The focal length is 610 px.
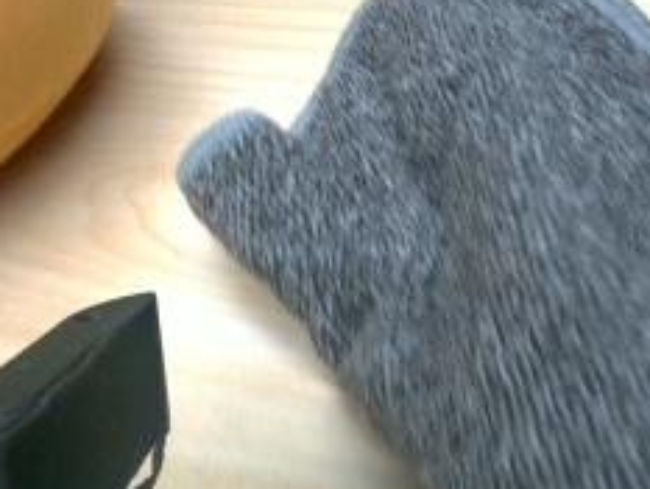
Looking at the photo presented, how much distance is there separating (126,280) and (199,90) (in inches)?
2.77

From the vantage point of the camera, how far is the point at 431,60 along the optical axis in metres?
0.152

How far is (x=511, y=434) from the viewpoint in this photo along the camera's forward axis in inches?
3.72

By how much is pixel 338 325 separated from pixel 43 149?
0.398ft

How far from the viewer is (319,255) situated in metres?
0.136

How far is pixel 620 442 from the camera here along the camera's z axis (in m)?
0.088

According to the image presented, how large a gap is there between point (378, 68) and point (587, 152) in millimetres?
61

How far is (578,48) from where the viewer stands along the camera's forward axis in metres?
0.149

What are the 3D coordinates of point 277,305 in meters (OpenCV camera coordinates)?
(-0.012, 0.016, 0.162)

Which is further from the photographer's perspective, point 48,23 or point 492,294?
point 48,23

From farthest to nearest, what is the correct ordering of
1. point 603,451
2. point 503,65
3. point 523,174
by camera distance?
point 503,65
point 523,174
point 603,451

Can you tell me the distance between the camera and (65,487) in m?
0.070

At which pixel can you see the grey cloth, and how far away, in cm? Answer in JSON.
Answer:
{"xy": [553, 250], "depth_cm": 10.8}

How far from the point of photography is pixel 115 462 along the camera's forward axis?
0.261 feet

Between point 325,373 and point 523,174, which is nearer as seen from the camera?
point 523,174

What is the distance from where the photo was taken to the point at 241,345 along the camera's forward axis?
157mm

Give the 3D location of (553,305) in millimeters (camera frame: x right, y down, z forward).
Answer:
(40, 11, 101)

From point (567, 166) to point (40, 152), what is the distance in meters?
0.158
